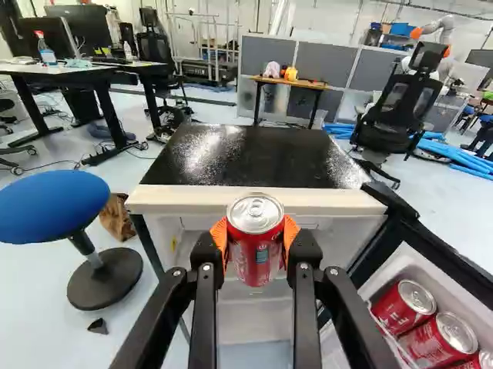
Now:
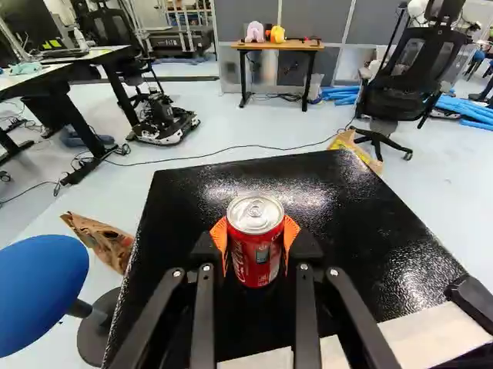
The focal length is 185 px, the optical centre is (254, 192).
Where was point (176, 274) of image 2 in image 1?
on the gripper
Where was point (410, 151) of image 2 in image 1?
[398, 181]
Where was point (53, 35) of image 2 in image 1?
[106, 44]
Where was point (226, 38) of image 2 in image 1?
[248, 72]
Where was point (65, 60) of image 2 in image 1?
[112, 64]
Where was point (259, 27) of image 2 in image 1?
[276, 66]
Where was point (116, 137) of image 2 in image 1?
[138, 136]
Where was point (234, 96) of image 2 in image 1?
[247, 119]
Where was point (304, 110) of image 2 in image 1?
hidden
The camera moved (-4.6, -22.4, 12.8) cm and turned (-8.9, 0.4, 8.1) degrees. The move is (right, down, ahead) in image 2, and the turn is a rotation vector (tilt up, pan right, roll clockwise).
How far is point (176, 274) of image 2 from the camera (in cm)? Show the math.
Same point in image 1: it moves with the camera, so can't triangulate
Estimated depth ~ 12.2 cm
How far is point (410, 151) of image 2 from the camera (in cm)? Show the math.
Same point in image 1: (398, 181)
Lens distortion: small
Corrected for the turn = (398, 181) rotated by (8.9, -0.4, -8.1) degrees = (395, 131)
Disparity in y = 131 - 151 = -20 px
Pixels from centre = 131 - 192 = -61 px
Depth = (focal length * move down - pixels from centre * move ahead) / disparity = (185 * (-22.4) - (-61) * 12.8) / (-20) = (-4144 - (-780.8)) / (-20) = -3363.2 / (-20) = 168.2 cm
